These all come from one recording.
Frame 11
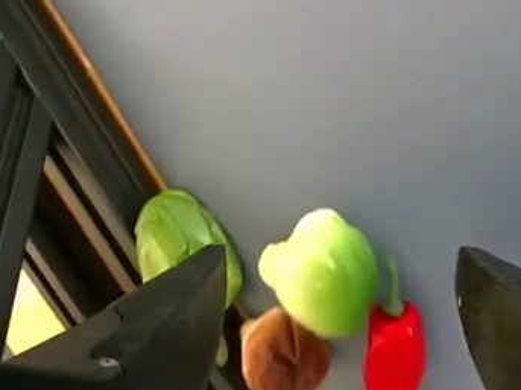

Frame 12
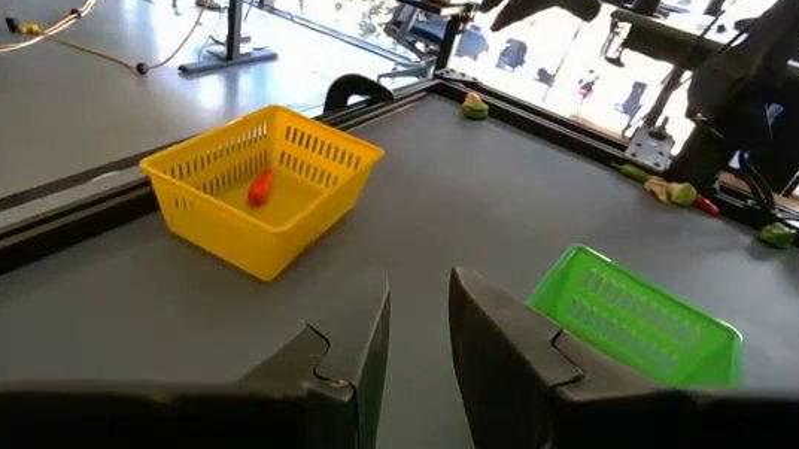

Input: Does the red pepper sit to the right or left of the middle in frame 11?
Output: right
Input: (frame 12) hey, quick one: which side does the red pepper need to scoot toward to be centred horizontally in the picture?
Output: right
